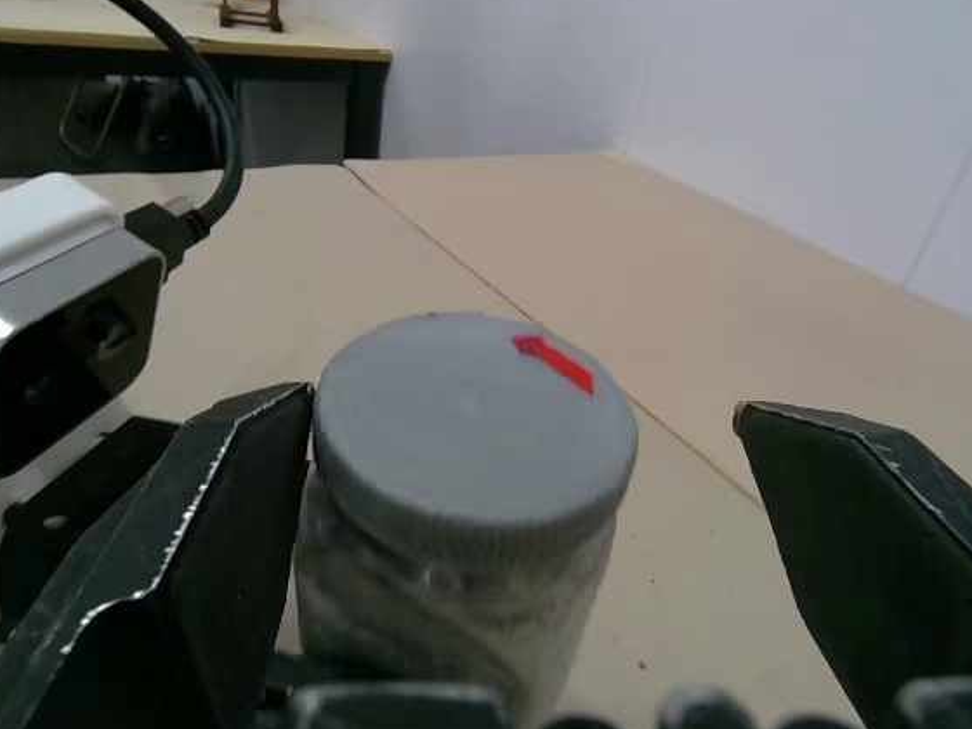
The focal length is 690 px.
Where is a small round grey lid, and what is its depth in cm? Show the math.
Location: (478, 440)
Endpoints: (315, 439), (636, 439)
Apparent size = 636 - 315 = 321 px
Physical size: about 4.5 cm
Distance = focal length * physical size / apparent size = 690 * 4.5 / 321 = 9.7 cm
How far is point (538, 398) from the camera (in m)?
0.101
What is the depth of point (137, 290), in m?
0.136
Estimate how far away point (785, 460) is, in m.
0.089
